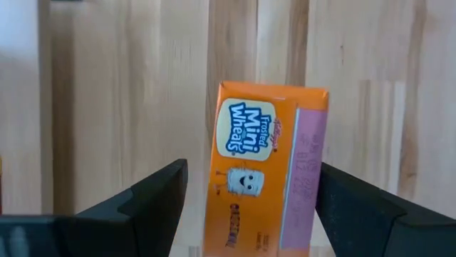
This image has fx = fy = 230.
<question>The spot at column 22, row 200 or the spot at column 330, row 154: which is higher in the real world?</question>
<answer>spot at column 22, row 200</answer>
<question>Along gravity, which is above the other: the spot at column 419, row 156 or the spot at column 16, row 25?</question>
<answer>spot at column 16, row 25</answer>
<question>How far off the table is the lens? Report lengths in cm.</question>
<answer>21.1</answer>
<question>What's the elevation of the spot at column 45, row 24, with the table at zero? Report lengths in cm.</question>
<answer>3.9</answer>
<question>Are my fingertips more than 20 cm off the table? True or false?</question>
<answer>False</answer>
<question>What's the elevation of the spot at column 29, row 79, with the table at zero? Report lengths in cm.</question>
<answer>4.5</answer>
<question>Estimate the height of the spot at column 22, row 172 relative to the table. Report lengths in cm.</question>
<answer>4.5</answer>
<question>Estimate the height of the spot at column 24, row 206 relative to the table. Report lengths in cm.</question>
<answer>4.5</answer>
